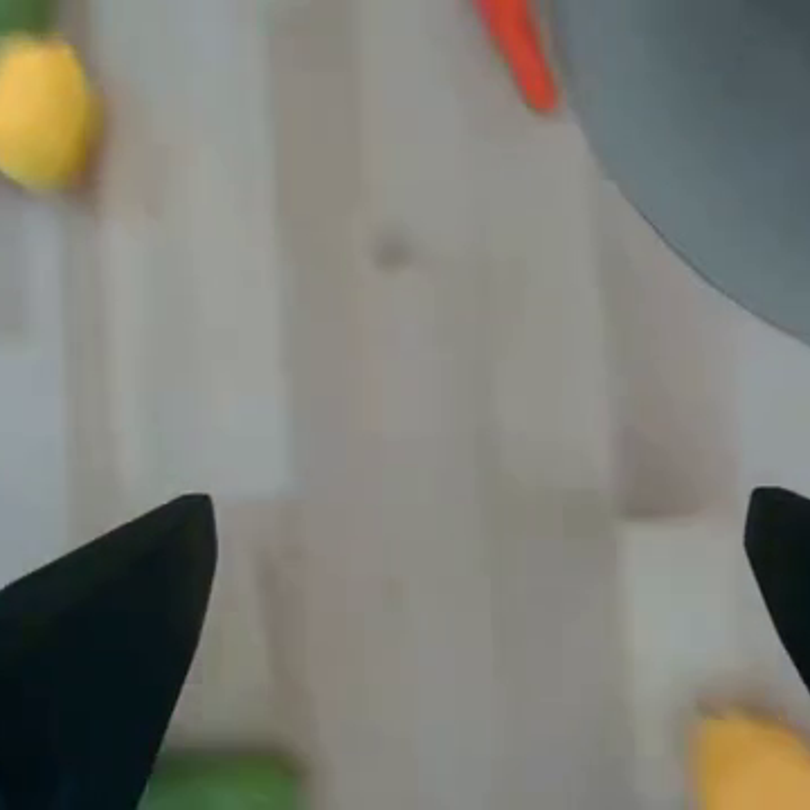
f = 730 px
How far must I translate sideways so my jaws align with the orange carrot?
Around 3.8 centimeters to the right.
Distance of the yellow lemon seen at (37, 104) from the gripper fingertips?
It's 32.1 centimeters.
Please tell me how far I should go up or down in the tool frame to center on the orange carrot.
About 7.2 centimeters up.
How far to go forward till I'm level with the orange carrot?
About 23.5 centimeters.
